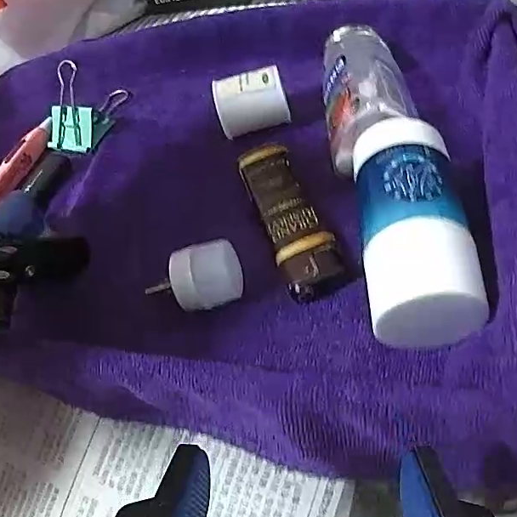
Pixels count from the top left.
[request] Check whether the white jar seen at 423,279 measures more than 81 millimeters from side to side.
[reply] no
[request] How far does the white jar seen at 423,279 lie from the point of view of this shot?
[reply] about 14.2 centimeters
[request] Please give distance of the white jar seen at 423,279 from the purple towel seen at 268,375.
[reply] about 5.0 centimeters
